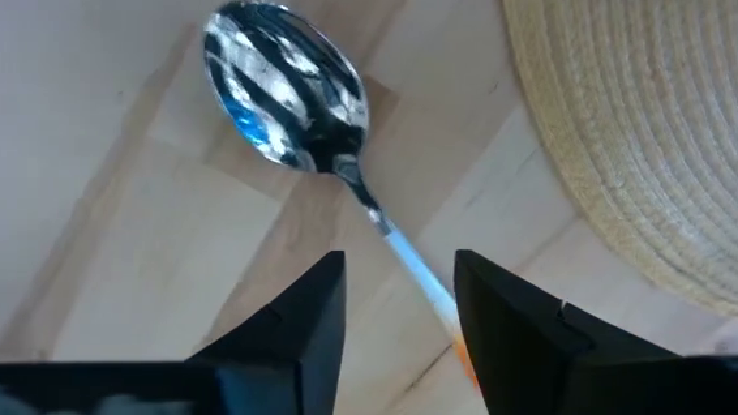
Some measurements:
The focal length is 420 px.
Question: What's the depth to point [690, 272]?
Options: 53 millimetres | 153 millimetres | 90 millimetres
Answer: 153 millimetres

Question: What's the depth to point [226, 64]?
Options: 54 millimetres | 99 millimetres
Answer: 99 millimetres

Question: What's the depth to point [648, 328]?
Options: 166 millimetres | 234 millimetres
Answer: 166 millimetres

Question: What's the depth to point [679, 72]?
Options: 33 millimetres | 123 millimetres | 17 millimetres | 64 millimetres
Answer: 123 millimetres

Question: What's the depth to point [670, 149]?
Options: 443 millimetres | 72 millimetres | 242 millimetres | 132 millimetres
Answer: 132 millimetres

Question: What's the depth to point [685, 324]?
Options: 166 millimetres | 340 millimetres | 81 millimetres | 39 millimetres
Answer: 166 millimetres

